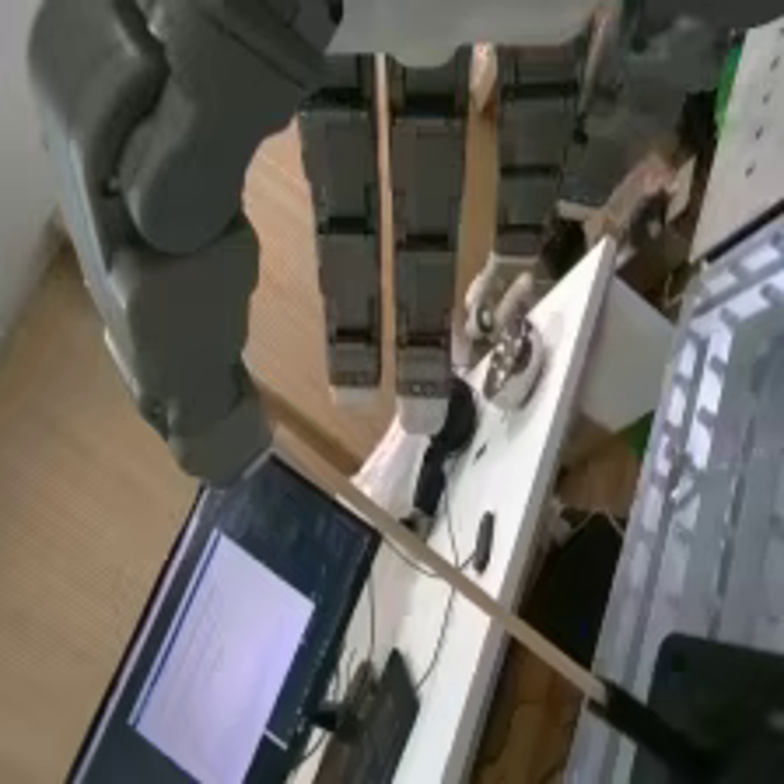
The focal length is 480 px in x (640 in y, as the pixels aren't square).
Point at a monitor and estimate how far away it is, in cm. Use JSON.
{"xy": [229, 659], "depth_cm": 82.6}
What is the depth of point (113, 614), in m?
2.30
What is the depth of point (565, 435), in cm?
61.4
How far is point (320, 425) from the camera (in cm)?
250.6
